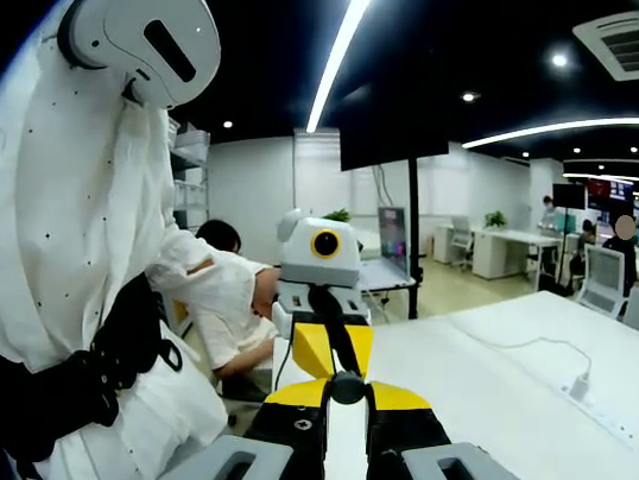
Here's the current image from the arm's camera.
### In the actual world, point [248, 250] is how far from point [473, 416]?
[a] 26.4 ft
[b] 14.9 ft
[b] 14.9 ft

### How much distance lies between point [400, 174] and point [499, 263], point to point?
[a] 8.2 ft
[b] 4.6 ft
[a] 8.2 ft

### Guess how far point [248, 250] is from the lens.
[a] 15.0 ft
[b] 4.7 ft
[c] 8.4 ft
[d] 26.7 ft
[a] 15.0 ft

### I'd like the distance from the camera to point [469, 176].
[a] 15.7 ft
[b] 25.7 ft
[a] 15.7 ft

### From this vantage point, how far off is point [473, 416]?
[a] 1.0 ft
[b] 0.6 ft
[a] 1.0 ft

### Please report the distance between the lens and point [493, 166].
[a] 9.0 ft
[b] 15.6 ft
[b] 15.6 ft

### Find the depth of point [435, 374].
[a] 2.8 ft
[b] 1.5 ft
[b] 1.5 ft

